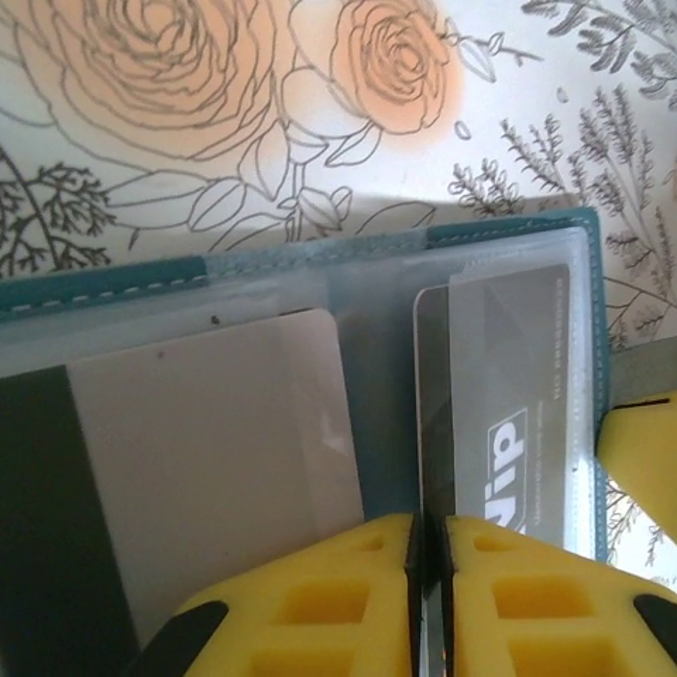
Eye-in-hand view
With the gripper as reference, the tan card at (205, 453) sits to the left.
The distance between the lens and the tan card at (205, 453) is 7.5 centimeters.
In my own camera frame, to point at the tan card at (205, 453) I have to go up.
